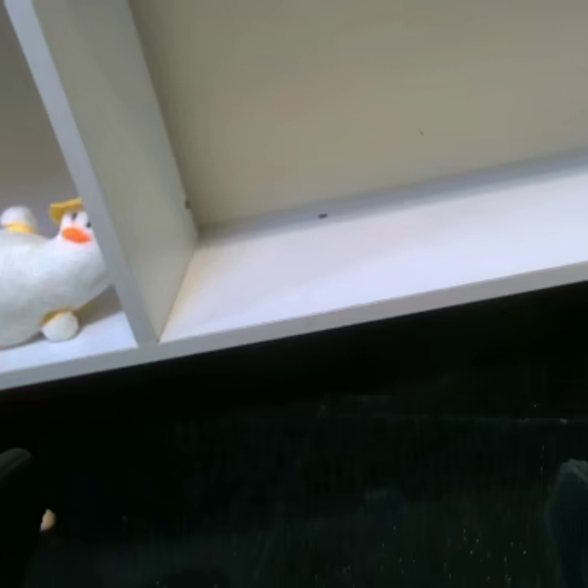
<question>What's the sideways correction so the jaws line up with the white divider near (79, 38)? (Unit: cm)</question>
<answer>12.2 cm to the left</answer>
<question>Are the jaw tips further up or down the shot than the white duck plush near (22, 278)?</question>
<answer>down</answer>
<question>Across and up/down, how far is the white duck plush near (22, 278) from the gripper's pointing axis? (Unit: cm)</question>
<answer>17.6 cm to the left, 7.3 cm down</answer>
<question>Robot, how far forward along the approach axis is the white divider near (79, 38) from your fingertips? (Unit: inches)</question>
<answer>9.6 in</answer>
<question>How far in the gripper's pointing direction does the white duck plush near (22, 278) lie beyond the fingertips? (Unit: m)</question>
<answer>0.223 m</answer>
